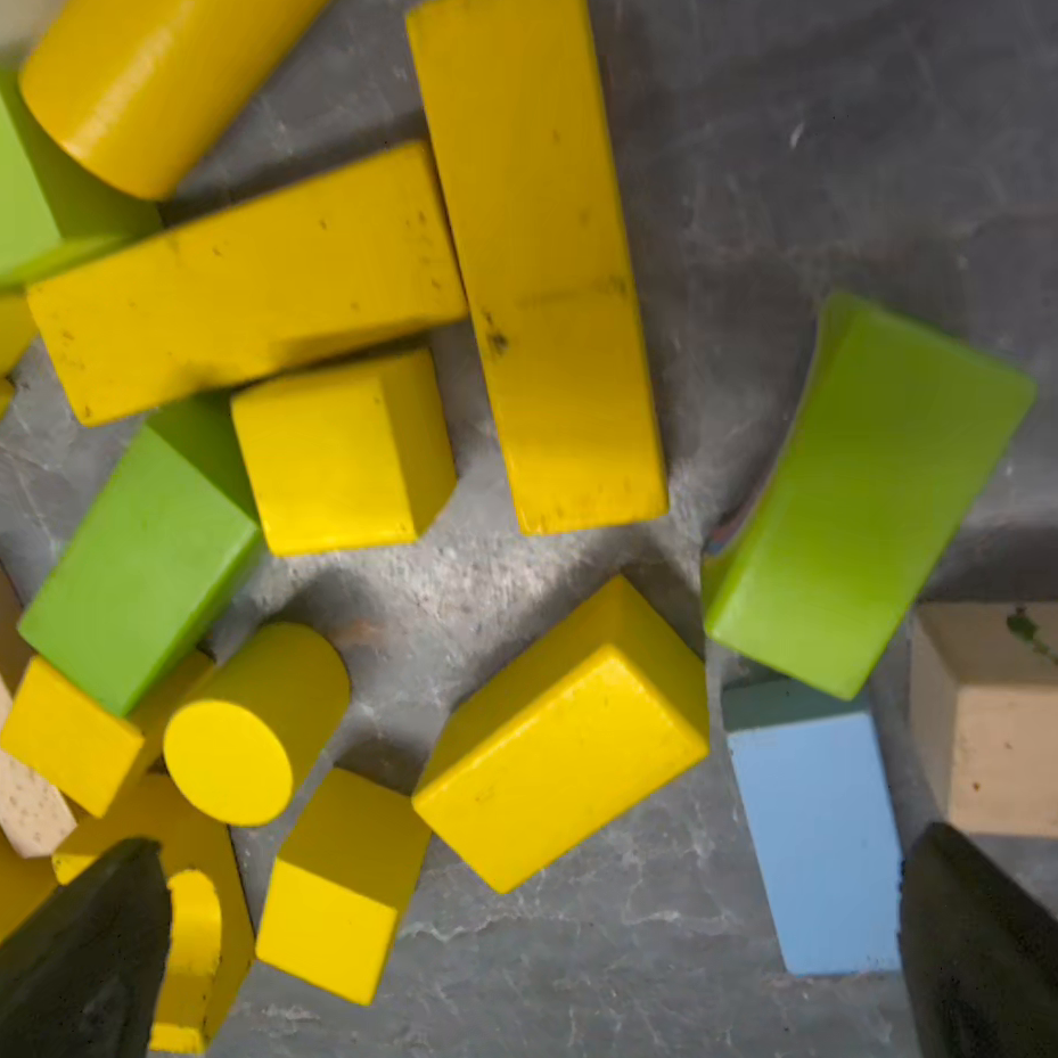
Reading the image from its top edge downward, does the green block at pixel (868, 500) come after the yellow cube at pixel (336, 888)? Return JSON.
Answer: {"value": "no"}
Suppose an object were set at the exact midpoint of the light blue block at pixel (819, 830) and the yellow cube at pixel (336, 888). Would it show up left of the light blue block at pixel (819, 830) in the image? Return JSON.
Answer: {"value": "yes"}
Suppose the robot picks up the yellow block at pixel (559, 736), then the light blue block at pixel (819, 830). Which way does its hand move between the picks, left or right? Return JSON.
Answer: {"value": "right"}
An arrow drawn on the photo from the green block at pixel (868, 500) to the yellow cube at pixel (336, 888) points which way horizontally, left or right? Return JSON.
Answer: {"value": "left"}
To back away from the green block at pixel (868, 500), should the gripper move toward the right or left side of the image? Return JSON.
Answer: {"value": "left"}
